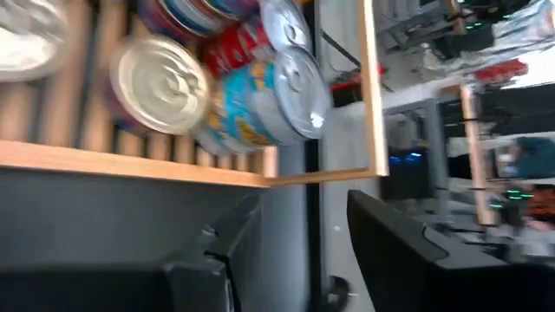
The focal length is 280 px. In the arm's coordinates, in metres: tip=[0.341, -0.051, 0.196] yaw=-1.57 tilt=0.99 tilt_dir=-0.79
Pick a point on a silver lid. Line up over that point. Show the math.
Silver lid: pixel (159, 78)
Spot straight below the gripper: (119, 219)
Gap right in the picture ≈ 0.000 m
Gap up in the picture ≈ 0.119 m
Picture right, in the arm's axes = (cos(yaw), sin(yaw)) = (cos(-1.57), sin(-1.57)) = (0.001, -1.000)
Picture up, in the arm's axes = (-sin(yaw), cos(yaw)) = (1.000, 0.001)
Move = gap right × picture right + gap up × picture up = 0.000 × (0.001, -1.000) + 0.119 × (1.000, 0.001) = (0.119, 0.000) m
Target = tip + move = (0.341, -0.051) + (0.119, 0.000) = (0.460, -0.051) m
Distance to move = √(0.119² + 0.000²) = 0.119 m
Lined up before moving (within 0.02 m)? 0.119 ≥ 0.02, so no
